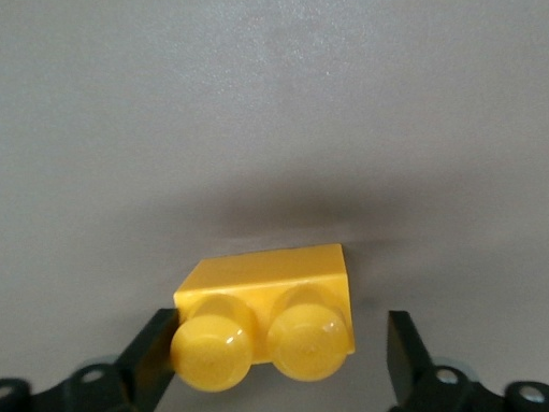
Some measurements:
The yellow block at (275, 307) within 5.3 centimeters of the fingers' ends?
yes

